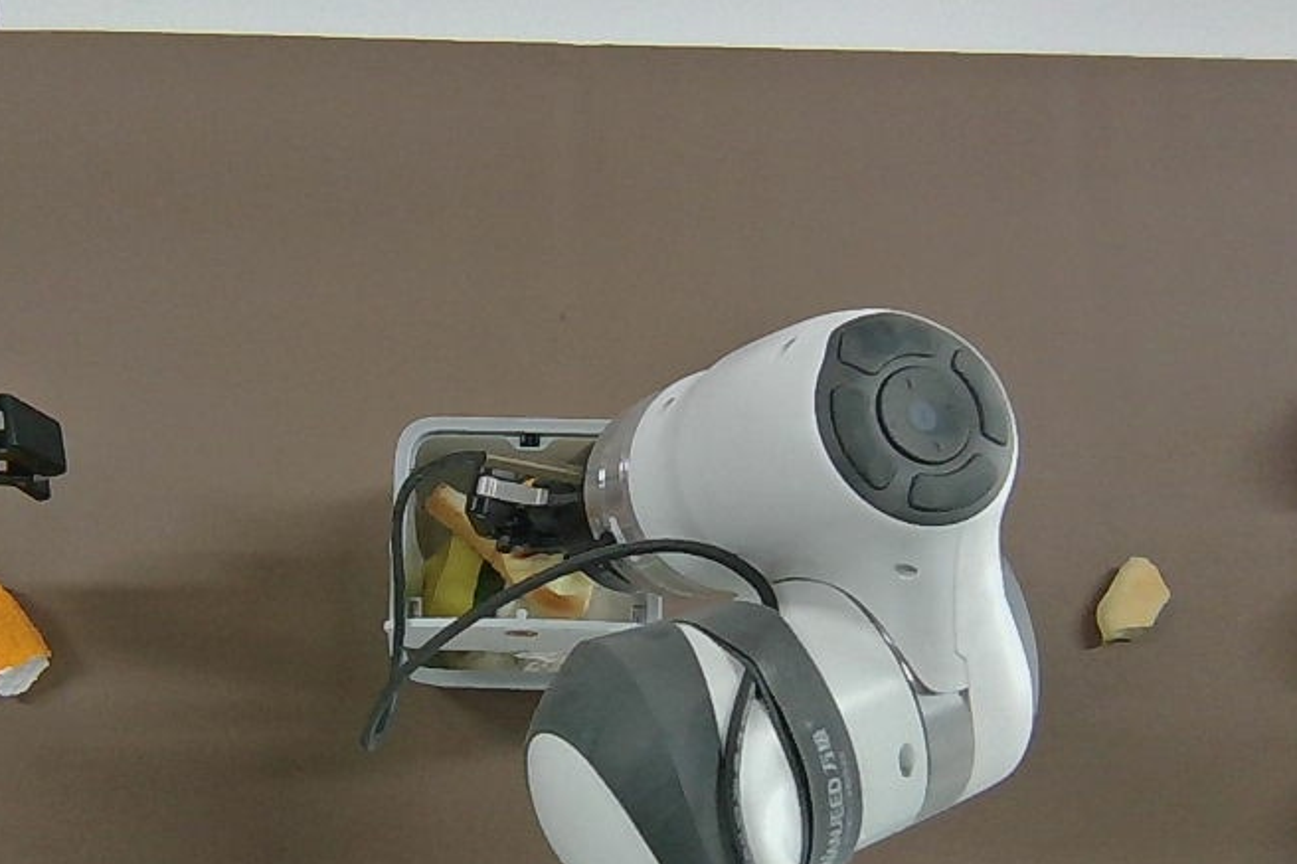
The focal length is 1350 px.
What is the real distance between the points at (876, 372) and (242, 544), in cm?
55.5
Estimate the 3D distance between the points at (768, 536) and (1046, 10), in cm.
67.0
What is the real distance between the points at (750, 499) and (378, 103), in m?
0.59
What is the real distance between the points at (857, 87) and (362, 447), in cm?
41.9
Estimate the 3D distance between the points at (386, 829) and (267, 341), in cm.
33.0
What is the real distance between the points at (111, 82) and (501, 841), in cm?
57.6
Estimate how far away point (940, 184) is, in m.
0.92
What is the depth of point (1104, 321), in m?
0.90
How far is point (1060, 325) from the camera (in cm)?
90.3
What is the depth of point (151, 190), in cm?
91.6
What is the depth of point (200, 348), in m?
0.90
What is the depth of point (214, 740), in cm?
86.0
